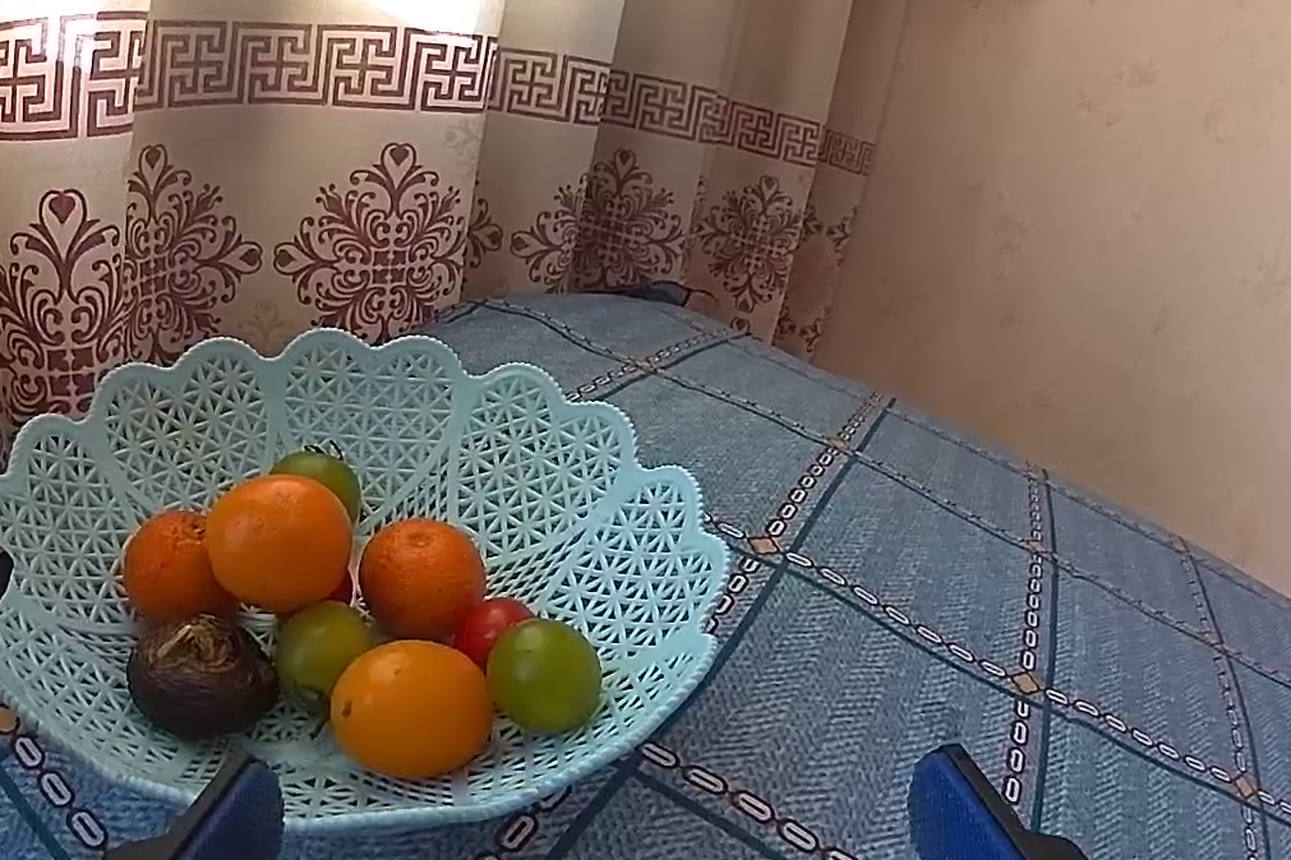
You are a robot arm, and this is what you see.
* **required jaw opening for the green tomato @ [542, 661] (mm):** 28
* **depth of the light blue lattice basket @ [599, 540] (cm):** 26.5
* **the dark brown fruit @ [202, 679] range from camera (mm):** 179
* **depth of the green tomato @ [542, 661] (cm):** 19.5
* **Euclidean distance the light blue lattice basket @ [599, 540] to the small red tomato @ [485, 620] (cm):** 5.9
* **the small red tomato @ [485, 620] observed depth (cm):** 22.1
